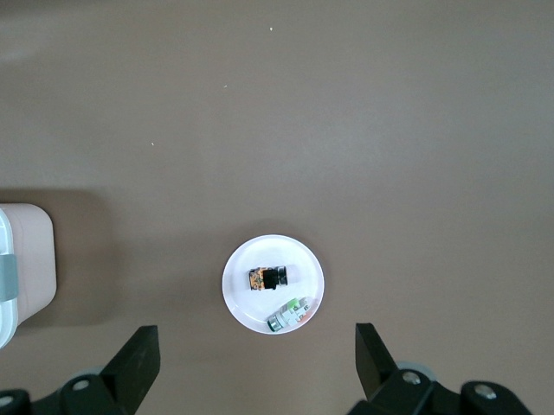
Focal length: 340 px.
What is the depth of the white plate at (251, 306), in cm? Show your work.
Physical size: about 18.4 cm
Edge pixels: (222, 284), (324, 284)
Apparent size = 324 - 222 = 102 px
Depth = focal length * physical size / apparent size = 340 * 18.4 / 102 = 61.3 cm
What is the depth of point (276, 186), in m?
0.61
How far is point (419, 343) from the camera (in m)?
0.63
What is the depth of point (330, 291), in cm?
62.3
